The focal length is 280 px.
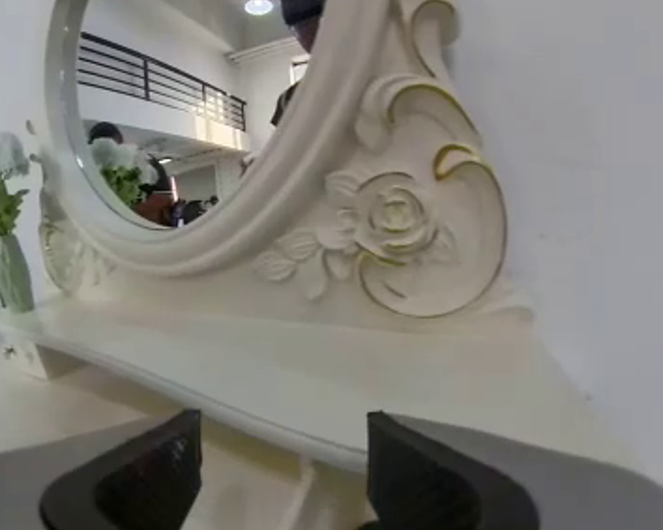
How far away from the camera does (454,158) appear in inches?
7.70

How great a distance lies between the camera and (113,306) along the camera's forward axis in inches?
12.49

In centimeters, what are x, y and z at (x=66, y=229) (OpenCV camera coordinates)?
(-40.2, -6.0, 31.6)

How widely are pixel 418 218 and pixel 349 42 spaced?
0.139 metres

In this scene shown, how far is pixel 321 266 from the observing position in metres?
0.241

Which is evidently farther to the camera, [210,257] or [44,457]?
[210,257]

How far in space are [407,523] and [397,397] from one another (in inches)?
3.73

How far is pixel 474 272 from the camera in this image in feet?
0.679

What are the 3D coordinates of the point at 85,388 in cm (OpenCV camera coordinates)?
(-31.1, 16.2, 25.8)

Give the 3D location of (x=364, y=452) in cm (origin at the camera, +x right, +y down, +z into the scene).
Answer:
(1.8, 8.8, 11.9)

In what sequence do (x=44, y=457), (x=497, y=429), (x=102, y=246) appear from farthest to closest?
(x=102, y=246) > (x=497, y=429) > (x=44, y=457)

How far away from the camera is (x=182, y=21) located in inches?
134.16

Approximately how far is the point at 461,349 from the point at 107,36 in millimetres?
5178

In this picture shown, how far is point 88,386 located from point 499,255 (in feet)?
1.538

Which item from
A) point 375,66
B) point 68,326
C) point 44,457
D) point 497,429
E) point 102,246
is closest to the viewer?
point 44,457

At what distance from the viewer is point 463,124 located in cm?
18.8

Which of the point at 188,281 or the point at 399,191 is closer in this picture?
the point at 399,191

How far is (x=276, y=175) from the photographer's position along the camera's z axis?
0.218m

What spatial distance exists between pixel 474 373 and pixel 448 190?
0.422 ft

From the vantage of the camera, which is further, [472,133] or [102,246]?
[102,246]

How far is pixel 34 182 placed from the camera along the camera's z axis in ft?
1.013

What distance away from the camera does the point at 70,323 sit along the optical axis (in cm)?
25.5

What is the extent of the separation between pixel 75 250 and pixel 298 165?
383 mm
